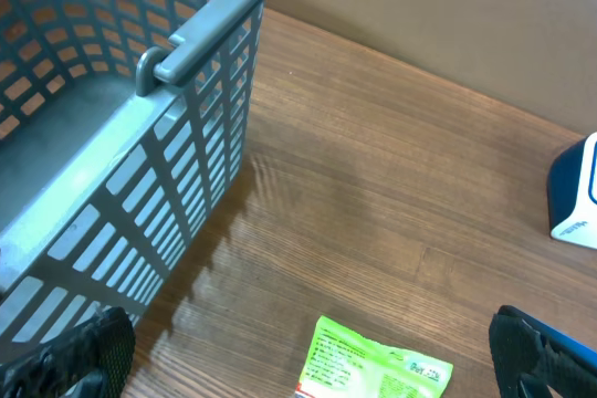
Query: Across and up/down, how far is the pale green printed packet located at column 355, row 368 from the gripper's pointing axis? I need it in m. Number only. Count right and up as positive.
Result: (0.041, -0.224)
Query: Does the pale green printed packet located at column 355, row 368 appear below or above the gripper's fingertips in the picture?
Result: below
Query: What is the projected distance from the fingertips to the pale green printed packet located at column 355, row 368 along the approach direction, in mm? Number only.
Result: 166
